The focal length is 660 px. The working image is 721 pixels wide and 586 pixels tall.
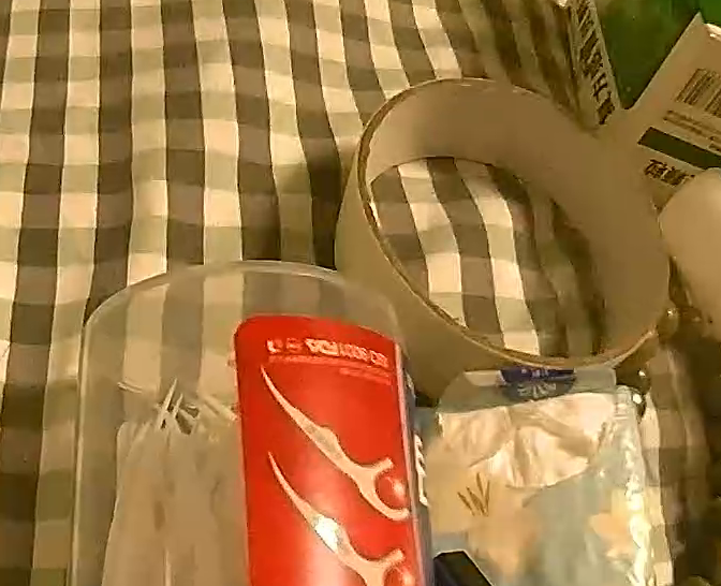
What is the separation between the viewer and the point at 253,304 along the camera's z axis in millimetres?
96

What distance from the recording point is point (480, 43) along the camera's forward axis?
210 millimetres

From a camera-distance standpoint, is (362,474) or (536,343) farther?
(536,343)

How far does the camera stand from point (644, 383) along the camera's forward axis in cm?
16.1

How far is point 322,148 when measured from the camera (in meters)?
0.173

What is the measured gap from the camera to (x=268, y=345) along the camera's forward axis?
0.091 meters

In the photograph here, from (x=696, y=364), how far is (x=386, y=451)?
126 millimetres

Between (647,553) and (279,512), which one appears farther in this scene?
(647,553)

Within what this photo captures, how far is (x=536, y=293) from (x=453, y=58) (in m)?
0.083

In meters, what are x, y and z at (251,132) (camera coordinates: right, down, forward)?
(-0.027, -0.042, 0.170)

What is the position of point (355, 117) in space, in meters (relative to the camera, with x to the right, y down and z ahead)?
(0.000, -0.048, 0.181)

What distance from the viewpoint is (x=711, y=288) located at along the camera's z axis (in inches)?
6.75

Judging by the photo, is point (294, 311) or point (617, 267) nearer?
point (294, 311)

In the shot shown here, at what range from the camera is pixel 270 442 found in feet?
0.277

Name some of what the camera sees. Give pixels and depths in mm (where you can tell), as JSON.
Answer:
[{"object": "tissue pack", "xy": [553, 507], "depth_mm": 119}, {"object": "green-white box", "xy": [711, 34]}, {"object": "red label", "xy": [262, 573], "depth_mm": 76}, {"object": "white tape ring", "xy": [509, 218]}]

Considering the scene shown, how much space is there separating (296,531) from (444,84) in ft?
0.406

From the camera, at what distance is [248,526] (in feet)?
0.259
